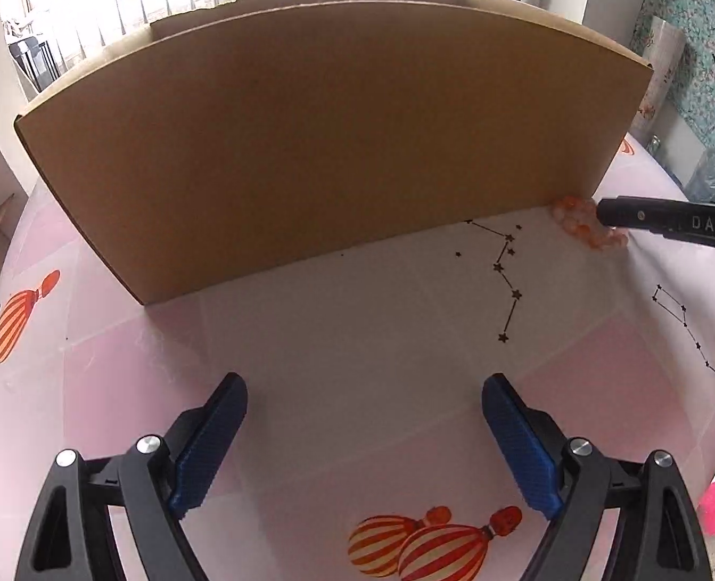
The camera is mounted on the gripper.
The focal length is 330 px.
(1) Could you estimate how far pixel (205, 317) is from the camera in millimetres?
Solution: 139
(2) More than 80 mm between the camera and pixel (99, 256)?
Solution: yes
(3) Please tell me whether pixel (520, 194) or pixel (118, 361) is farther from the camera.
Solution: pixel (520, 194)
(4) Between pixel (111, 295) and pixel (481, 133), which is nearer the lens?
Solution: pixel (481, 133)
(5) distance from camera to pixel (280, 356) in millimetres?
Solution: 129
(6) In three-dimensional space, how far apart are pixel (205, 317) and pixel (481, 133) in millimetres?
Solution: 145
